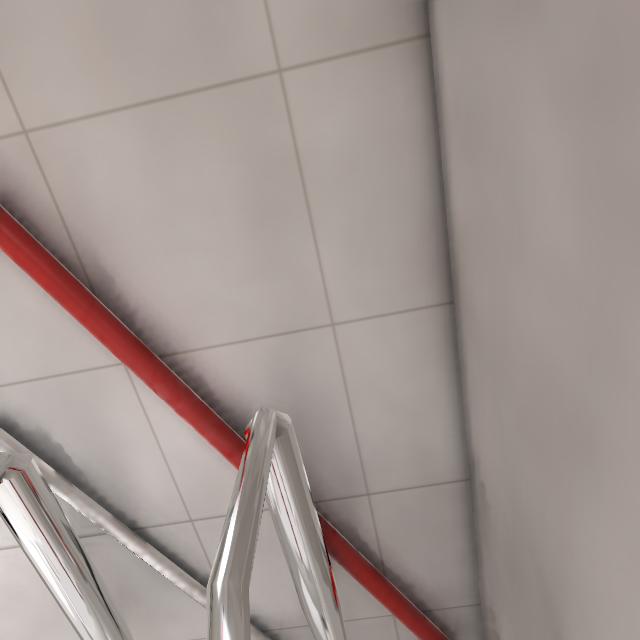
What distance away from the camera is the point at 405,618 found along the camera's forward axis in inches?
27.40

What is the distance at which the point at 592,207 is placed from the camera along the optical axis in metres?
0.21

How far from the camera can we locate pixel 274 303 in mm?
538

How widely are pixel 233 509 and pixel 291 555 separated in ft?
0.80

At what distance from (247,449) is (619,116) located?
1.297 feet

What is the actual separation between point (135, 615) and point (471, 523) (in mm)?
645

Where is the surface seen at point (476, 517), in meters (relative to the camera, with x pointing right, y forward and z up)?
(0.247, 0.645, -0.312)

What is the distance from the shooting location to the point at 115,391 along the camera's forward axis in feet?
1.94

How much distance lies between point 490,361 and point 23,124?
22.77 inches

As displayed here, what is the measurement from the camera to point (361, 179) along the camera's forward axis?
0.48 m

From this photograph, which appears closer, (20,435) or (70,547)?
(70,547)

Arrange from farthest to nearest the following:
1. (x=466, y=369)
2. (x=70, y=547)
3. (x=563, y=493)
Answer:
(x=70, y=547) > (x=466, y=369) > (x=563, y=493)

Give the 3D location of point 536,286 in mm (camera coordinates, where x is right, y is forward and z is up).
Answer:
(155, 292, 24)

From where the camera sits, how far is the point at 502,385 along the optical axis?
1.329 feet

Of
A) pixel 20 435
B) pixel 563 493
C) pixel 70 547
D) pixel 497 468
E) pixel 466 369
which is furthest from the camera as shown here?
pixel 20 435

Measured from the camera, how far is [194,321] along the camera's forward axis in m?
0.55

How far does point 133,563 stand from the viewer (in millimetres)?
720

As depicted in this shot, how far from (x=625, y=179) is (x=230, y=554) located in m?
0.34

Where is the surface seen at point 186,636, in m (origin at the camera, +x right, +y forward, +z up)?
(-0.259, 0.793, -0.614)

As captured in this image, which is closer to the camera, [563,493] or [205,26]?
[563,493]

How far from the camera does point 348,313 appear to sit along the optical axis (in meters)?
0.54

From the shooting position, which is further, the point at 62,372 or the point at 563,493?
the point at 62,372

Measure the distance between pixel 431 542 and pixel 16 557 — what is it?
0.72 meters
